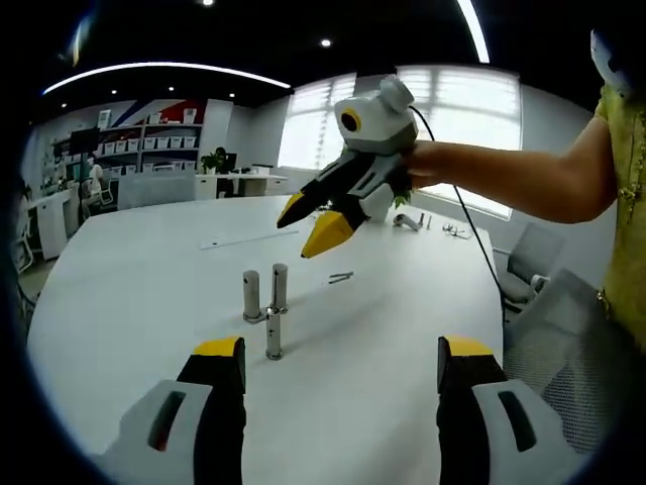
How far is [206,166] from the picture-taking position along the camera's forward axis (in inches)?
103.16

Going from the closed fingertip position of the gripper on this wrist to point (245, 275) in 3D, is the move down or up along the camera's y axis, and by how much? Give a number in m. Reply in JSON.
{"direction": "up", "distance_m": 0.025}

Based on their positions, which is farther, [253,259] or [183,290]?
[253,259]

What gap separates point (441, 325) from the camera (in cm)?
28.6

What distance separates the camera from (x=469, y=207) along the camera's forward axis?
192.2 centimetres

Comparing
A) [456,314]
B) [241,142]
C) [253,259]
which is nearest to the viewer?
[456,314]

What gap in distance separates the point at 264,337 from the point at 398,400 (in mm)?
161

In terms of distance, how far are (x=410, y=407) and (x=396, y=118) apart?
0.277 m

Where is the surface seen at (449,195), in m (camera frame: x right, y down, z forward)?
(1.236, -0.559, 2.075)

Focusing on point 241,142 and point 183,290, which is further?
point 241,142

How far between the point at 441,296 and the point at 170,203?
1.116m

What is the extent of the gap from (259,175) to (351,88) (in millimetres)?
2032

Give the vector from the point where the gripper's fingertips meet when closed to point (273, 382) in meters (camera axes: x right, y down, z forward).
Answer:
(-0.065, 0.071, 0.051)

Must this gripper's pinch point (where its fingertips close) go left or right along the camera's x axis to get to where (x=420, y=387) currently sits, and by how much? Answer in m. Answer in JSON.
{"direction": "right", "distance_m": 0.084}

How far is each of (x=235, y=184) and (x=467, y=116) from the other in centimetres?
399.0

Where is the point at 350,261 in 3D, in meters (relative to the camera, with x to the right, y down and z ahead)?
(0.029, 0.033, 0.476)

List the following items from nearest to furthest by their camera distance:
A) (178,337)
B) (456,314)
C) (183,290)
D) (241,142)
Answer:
(178,337) → (183,290) → (456,314) → (241,142)

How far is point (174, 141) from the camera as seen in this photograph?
3.271 metres

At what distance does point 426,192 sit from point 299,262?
7.269ft

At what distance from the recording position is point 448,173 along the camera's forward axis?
21.4 cm

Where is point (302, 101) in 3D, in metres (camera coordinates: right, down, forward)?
(-0.688, -2.813, 3.416)

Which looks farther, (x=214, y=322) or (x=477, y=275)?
(x=477, y=275)

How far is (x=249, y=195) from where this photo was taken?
3.373 meters

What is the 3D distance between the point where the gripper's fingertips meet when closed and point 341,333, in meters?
0.146

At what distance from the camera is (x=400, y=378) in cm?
19.1

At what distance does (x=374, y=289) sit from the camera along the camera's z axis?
37.3cm

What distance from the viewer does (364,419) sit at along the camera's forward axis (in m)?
0.141
